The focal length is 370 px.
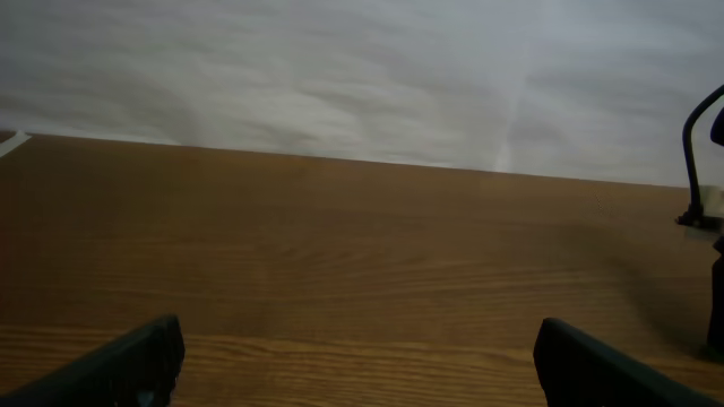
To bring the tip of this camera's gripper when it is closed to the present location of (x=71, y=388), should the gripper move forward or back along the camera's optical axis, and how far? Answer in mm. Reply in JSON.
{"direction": "back", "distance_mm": 31}

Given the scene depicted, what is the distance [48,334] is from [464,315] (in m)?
0.353

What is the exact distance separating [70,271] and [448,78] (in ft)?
1.815

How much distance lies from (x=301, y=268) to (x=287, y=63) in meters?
0.349

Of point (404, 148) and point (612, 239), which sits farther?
point (404, 148)

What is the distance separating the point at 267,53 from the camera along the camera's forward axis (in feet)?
1.862

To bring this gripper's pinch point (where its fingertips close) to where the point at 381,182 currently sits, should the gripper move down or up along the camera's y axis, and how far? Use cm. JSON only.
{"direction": "up", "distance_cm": 7.0}

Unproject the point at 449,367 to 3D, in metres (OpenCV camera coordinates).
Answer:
(0.077, 0.131, 0.293)

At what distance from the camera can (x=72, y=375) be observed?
0.067 metres

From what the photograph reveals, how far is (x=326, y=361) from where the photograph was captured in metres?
0.289

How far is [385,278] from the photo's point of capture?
1.252 feet

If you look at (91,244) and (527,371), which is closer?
(527,371)

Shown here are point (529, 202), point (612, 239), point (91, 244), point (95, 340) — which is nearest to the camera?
point (95, 340)

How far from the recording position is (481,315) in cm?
34.5

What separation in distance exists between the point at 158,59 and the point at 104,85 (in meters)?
0.108

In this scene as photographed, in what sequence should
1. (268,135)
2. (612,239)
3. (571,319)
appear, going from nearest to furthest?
(571,319)
(612,239)
(268,135)

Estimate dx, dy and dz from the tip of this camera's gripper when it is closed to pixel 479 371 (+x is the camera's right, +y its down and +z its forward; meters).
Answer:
(0.100, 0.098, 0.195)

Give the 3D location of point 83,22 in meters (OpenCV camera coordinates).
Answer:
(-0.407, -0.275, 0.547)

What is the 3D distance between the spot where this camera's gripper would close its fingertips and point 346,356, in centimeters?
21.7

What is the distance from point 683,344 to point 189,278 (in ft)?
1.538

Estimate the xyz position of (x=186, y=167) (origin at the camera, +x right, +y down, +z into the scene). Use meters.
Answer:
(-0.262, -0.057, 0.571)

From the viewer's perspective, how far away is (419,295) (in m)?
0.363

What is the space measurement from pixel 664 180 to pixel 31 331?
92.2cm

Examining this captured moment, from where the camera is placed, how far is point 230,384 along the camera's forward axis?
266 mm

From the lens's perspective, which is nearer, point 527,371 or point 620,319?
point 527,371

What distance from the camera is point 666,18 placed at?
0.537 m

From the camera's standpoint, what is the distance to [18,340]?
0.285 m
